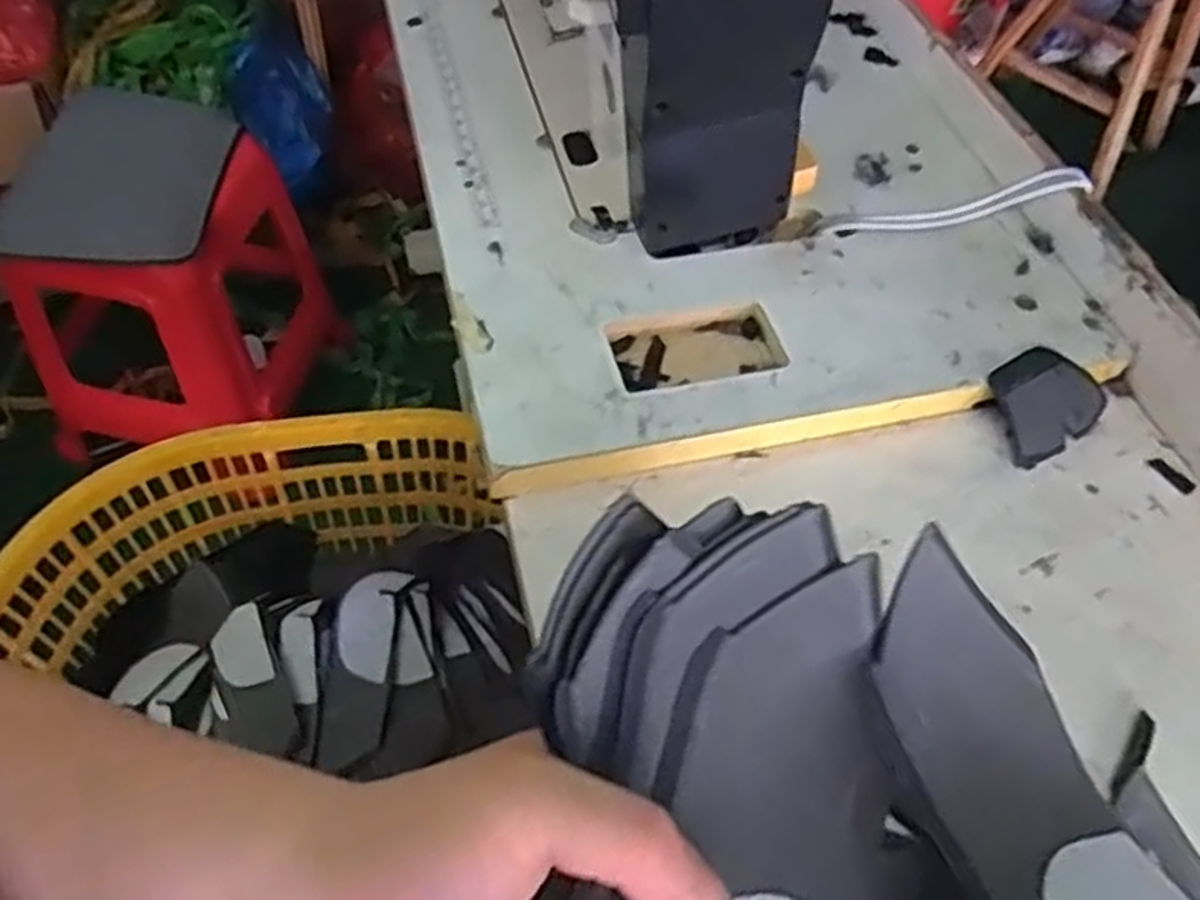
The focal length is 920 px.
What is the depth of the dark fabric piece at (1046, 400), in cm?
74.8
